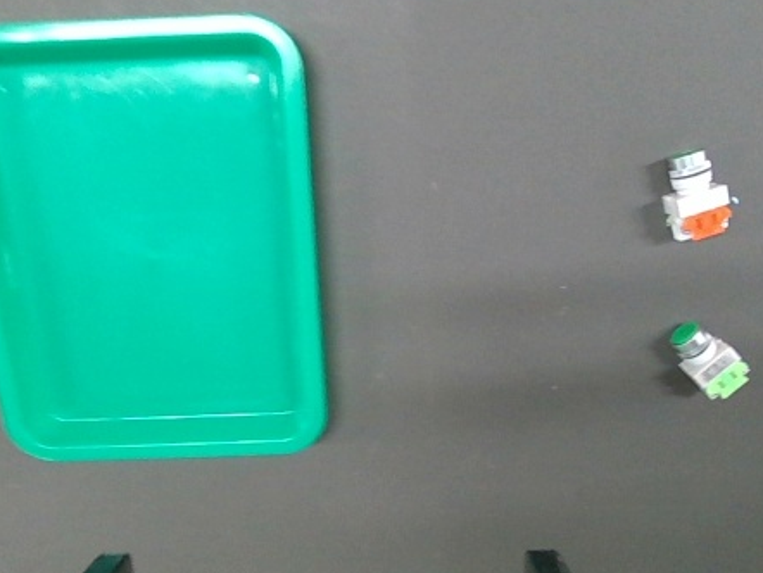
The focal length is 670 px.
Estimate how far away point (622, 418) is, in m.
0.575
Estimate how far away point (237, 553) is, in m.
0.619
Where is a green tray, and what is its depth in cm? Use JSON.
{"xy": [137, 235], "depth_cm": 52.5}
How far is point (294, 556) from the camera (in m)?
0.620
